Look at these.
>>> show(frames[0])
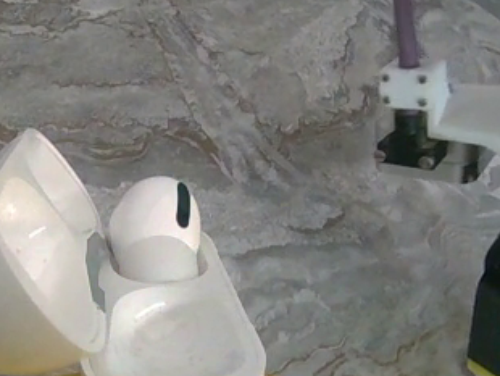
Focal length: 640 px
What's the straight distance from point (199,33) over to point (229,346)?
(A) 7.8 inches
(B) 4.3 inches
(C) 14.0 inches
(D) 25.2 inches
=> (C) 14.0 inches
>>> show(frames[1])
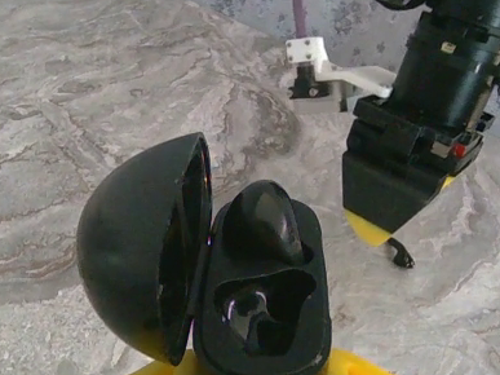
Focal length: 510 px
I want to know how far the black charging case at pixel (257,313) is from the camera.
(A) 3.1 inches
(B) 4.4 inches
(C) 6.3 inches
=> (A) 3.1 inches
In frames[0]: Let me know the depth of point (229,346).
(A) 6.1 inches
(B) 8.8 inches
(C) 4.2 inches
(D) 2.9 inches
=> (D) 2.9 inches
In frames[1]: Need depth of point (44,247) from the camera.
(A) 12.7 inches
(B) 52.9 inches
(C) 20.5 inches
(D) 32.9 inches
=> (A) 12.7 inches
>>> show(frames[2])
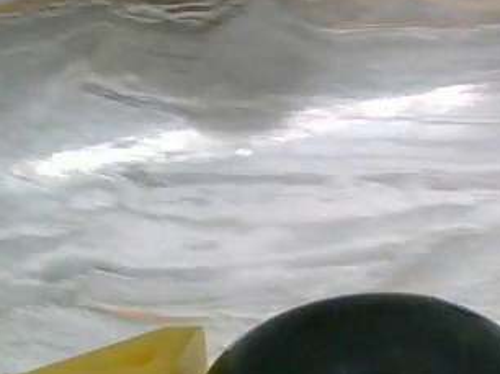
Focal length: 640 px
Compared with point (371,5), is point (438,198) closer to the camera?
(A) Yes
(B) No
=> (B) No
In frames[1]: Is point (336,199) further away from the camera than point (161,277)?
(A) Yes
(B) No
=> (A) Yes
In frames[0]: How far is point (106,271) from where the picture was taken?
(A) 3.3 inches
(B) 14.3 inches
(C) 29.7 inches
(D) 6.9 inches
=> (A) 3.3 inches
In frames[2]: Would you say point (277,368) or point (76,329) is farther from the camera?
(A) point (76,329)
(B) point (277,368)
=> (A) point (76,329)
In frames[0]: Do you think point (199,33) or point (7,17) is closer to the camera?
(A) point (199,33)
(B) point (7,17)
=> (B) point (7,17)
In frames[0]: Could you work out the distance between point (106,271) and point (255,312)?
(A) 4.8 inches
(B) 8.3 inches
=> (B) 8.3 inches
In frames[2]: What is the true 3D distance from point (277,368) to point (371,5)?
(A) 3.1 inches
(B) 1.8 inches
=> (A) 3.1 inches
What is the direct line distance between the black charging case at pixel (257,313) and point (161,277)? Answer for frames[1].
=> 0.8 inches
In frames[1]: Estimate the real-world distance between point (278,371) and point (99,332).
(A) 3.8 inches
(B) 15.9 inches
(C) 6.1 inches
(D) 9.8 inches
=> (D) 9.8 inches
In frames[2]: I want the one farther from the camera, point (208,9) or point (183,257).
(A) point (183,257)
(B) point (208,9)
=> (A) point (183,257)
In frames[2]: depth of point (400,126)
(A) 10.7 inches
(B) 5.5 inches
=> (B) 5.5 inches
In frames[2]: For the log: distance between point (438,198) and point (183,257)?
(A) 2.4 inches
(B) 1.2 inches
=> (A) 2.4 inches
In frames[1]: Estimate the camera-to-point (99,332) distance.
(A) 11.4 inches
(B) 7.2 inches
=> (A) 11.4 inches
